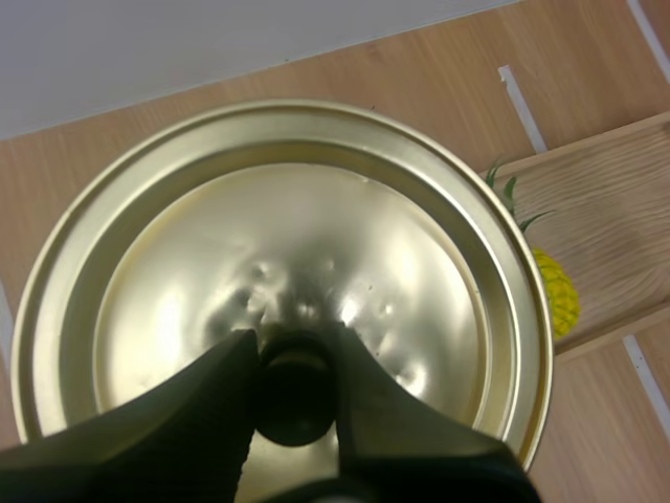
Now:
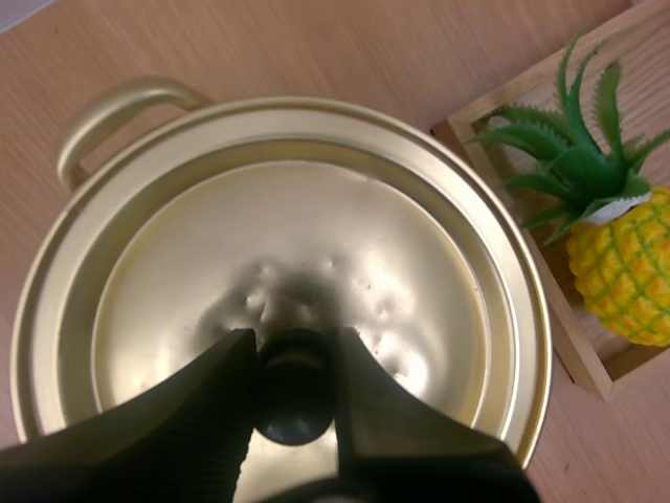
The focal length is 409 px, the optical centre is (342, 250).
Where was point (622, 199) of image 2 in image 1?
hidden
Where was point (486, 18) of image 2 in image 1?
[454, 145]
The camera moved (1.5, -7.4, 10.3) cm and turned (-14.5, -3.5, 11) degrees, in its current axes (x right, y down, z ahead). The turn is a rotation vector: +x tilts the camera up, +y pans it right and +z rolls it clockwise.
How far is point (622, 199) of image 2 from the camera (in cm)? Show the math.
In image 1: hidden, so can't triangulate
Depth by eye ≈ 15.4 cm
